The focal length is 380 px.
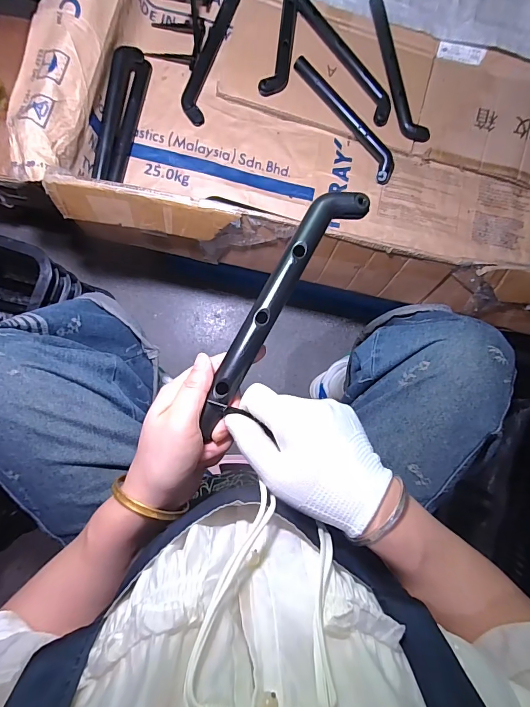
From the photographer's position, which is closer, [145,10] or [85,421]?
[85,421]

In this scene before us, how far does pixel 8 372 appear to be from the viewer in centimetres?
38.3

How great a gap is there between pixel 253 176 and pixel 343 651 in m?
0.640

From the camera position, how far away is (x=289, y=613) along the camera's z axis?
0.230 m

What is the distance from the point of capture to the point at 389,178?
25.52 inches

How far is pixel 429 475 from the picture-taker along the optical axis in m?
0.426

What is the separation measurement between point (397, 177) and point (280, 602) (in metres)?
0.672

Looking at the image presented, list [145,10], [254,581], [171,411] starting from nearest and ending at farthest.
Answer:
[254,581], [171,411], [145,10]

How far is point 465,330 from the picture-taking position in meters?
0.426

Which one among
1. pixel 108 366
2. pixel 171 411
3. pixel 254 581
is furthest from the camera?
pixel 108 366

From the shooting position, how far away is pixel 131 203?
0.495 m

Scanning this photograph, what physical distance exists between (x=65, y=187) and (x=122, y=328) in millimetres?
217

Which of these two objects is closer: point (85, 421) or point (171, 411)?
point (171, 411)

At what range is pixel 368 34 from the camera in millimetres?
633

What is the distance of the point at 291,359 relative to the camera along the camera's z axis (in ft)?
2.847

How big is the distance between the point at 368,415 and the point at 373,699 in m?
0.309

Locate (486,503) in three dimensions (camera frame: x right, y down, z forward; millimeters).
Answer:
(492, 334, 832)

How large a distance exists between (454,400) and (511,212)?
0.467 metres

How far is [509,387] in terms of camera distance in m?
0.404

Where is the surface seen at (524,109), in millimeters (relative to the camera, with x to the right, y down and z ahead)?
(451, -423, 644)

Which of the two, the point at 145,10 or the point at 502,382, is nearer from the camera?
the point at 502,382

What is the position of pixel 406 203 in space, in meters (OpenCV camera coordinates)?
(0.250, -0.265, 0.657)

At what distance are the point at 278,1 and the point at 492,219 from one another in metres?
0.515
